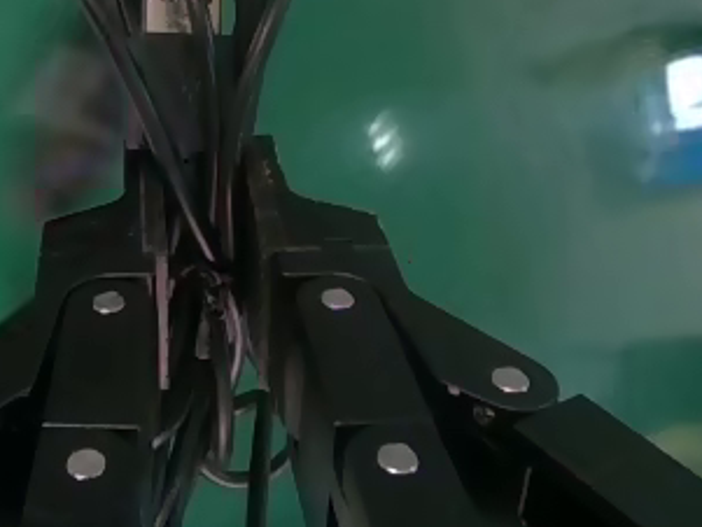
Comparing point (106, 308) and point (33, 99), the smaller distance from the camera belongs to point (106, 308).
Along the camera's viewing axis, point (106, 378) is 10.1 cm out.
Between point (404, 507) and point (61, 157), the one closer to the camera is point (404, 507).
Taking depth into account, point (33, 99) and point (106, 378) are 56.1 cm apart.
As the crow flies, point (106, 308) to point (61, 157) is 55.6 cm.
